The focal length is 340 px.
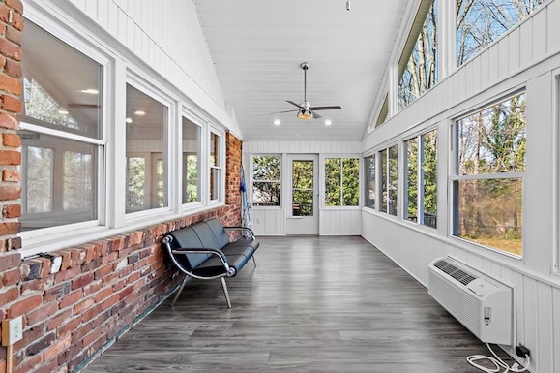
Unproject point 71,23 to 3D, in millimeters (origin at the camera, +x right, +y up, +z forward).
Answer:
(-1345, 1047, 2187)

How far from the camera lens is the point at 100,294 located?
94.7 inches

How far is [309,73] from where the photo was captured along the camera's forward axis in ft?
18.8

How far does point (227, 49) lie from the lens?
17.3 ft

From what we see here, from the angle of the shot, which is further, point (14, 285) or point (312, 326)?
point (312, 326)

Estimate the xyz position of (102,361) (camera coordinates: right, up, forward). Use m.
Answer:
(-1.22, -1.21, 2.32)

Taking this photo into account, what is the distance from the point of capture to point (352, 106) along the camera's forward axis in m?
6.65

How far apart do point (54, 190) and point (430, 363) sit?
110 inches

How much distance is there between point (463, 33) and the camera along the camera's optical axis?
11.0 feet

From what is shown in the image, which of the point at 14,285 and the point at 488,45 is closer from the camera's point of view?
the point at 14,285

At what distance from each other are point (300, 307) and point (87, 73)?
2.72 m

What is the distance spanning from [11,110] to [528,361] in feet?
11.1

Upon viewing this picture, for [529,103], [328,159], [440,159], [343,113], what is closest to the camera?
[529,103]

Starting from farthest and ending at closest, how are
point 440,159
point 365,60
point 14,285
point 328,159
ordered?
1. point 328,159
2. point 365,60
3. point 440,159
4. point 14,285

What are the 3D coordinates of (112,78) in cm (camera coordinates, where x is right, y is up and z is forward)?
(-133, 85, 269)

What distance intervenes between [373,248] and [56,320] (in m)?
5.44

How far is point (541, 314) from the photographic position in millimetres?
2089

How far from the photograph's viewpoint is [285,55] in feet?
17.6

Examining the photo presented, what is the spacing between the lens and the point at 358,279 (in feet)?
14.1

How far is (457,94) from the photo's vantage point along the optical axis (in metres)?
3.28

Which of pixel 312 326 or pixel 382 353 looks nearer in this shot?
pixel 382 353

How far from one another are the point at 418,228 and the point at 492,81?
2254mm

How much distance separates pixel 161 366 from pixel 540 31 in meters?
3.32
